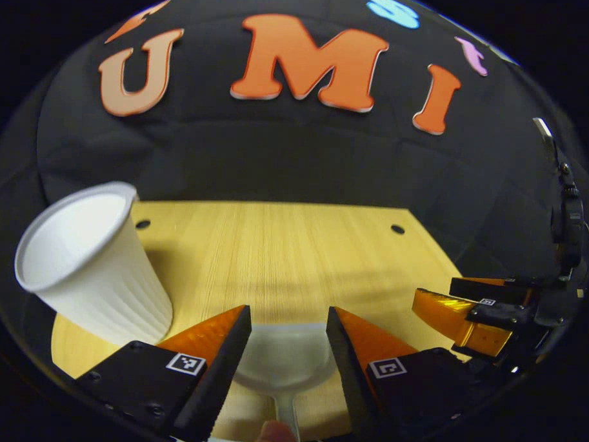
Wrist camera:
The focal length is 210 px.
Q1. Not the pixel distance, the real one: how far is the point at 179,356 from the point at 389,354?
A1. 0.096 m

Q2. Please report how much more distance separates the camera from the point at 230,322 than from the point at 389,354.
A2. 0.038 m

Q3. Depth reading at the point at 220,339?
A3. 0.086 m

Q4. distance from camera to the point at 148,347?
A4. 0.058 m

Q5. Judging from the image, how far is the point at 379,350 from the point at 220,339?
A5. 0.082 m

Q6. How much is the distance from the point at 230,322 to the point at 154,322?
A6. 0.146 m

Q7. The point at 154,322 or the point at 379,350: which one is farther away from the camera?
A7. the point at 154,322

